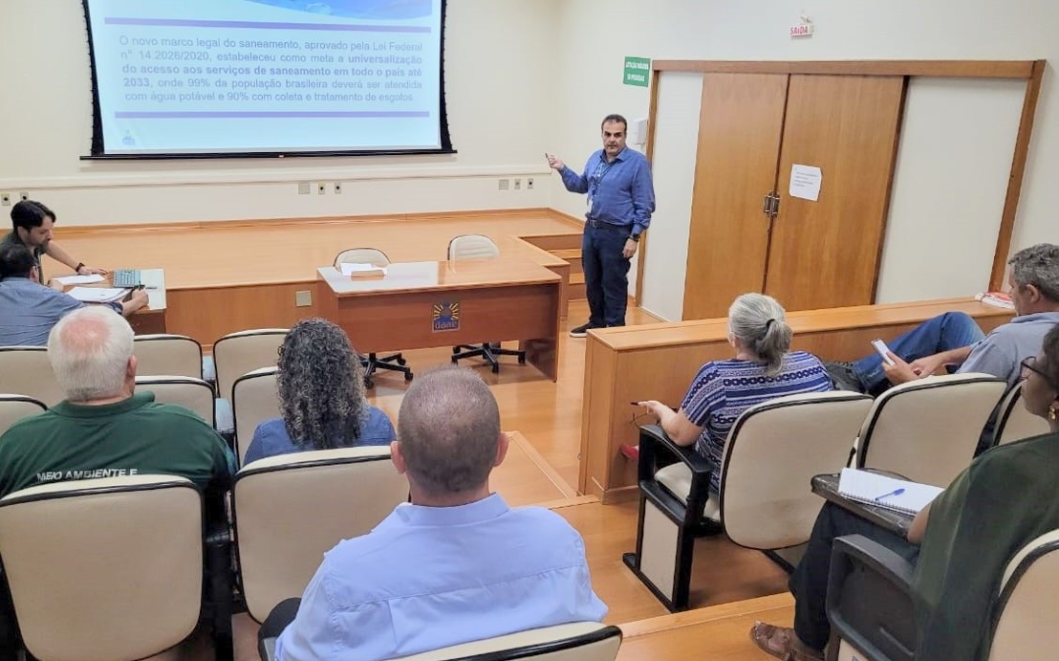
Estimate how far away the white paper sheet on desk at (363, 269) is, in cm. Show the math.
Edges: (340, 269), (386, 269)
Physical span ≈ 28.1 cm
Span in pixels = 386 - 340 = 46 px
Focal length ≈ 810 px
Distance = focal length * physical span / span in pixels = 810 * 28.1 / 46 = 494.8 cm
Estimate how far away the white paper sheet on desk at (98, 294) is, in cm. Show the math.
Edges: (66, 292), (127, 294)
Physical span ≈ 29.8 cm
Span in pixels = sqrt((127 - 66)^2 + (294 - 292)^2) = 61 px
Distance = focal length * physical span / span in pixels = 810 * 29.8 / 61 = 395.7 cm
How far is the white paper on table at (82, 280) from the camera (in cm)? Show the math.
Edges: (53, 280), (104, 277)
Physical span ≈ 27.0 cm
Span in pixels = sqrt((104 - 53)^2 + (280 - 277)^2) = 51 px
Distance = focal length * physical span / span in pixels = 810 * 27.0 / 51 = 428.8 cm
